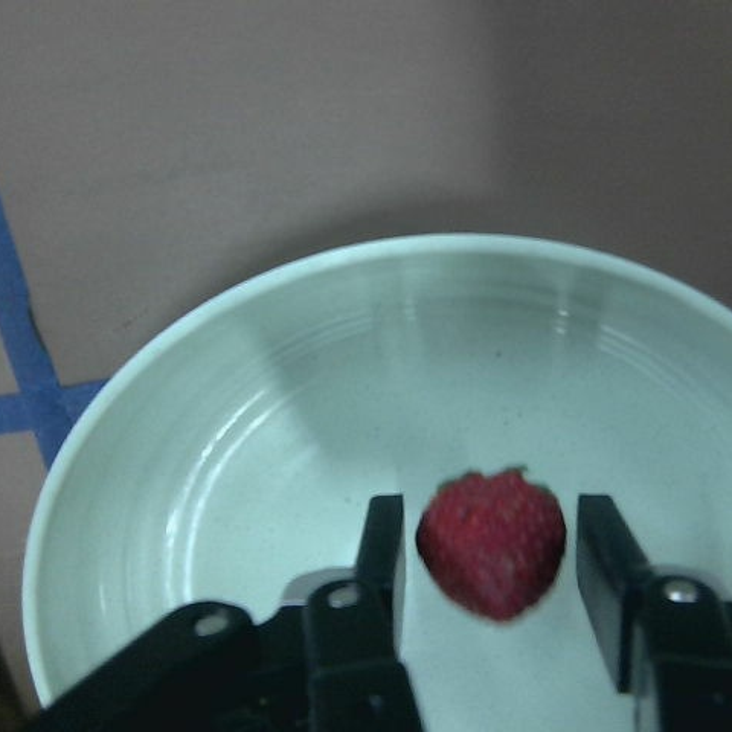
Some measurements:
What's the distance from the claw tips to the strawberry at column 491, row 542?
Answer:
Approx. 1.7 cm
